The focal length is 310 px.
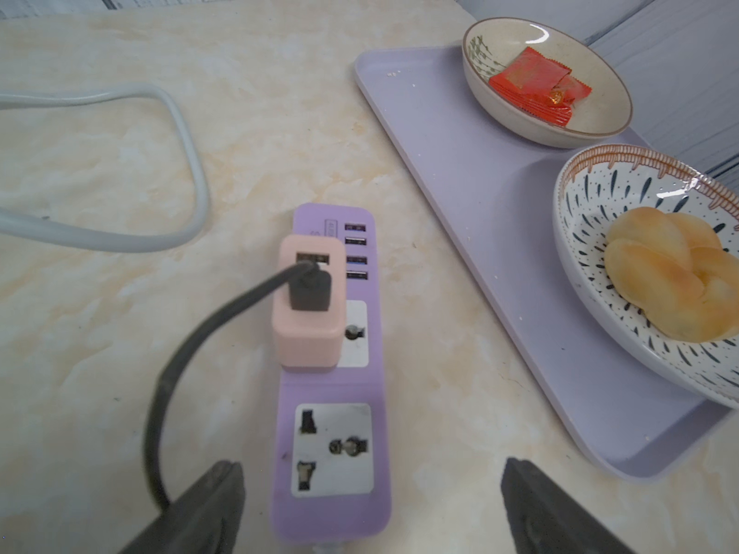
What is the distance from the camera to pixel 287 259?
0.431 ft

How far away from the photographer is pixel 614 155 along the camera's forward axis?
270mm

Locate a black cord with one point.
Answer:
(191,343)

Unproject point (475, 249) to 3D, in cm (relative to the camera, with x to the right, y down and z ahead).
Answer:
(7.6, -1.8, 22.6)

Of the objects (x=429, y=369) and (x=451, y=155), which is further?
(x=451, y=155)

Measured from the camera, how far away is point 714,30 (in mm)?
324

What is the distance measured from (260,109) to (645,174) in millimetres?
327

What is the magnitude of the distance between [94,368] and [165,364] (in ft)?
0.102

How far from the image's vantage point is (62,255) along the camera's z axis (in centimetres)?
16.3

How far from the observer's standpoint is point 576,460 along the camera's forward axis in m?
0.175

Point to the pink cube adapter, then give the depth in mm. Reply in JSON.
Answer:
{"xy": [309, 338], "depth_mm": 118}

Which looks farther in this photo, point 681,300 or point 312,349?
point 681,300

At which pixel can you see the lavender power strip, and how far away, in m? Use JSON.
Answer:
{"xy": [331, 432], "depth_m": 0.136}

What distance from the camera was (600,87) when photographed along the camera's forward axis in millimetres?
334

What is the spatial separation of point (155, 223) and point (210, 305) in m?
0.064

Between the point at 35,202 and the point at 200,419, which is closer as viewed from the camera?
the point at 200,419

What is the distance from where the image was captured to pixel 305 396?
5.51 inches

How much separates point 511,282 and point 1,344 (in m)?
0.285

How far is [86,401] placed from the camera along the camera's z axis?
5.36 inches

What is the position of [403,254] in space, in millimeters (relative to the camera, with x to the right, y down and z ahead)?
(23, -14, 214)
